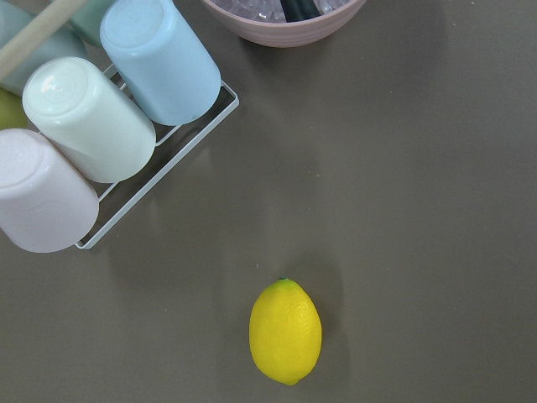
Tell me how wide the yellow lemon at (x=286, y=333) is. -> 6.3cm
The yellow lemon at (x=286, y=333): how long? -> 8.9cm
